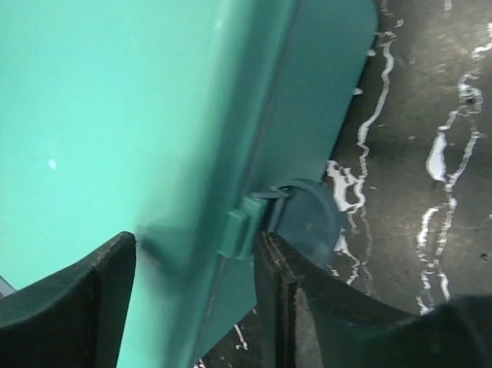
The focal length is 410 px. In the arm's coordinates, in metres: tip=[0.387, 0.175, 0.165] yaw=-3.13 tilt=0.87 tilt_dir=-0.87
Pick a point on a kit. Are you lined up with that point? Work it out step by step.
Kit: at (113, 96)
Going straight down, the gripper lands at: (194, 238)
Gap right in the image ≈ -0.028 m
Gap up in the image ≈ 0.050 m
Image right, in the arm's axes = (cos(yaw), sin(yaw)) = (cos(-3.13), sin(-3.13)) = (-1.000, -0.012)
Image up, in the arm's axes = (-sin(yaw), cos(yaw)) = (0.012, -1.000)
Move = gap right · image right + gap up · image up = -0.028 · (-1.000, -0.012) + 0.050 · (0.012, -1.000) = (0.029, -0.050) m
Target = tip + move = (0.387, 0.175) + (0.029, -0.050) = (0.416, 0.125) m
Distance to move = √(0.029² + (-0.050)²) = 0.058 m
Lined up (within 0.02 m)? 0.058 ≥ 0.02, so no
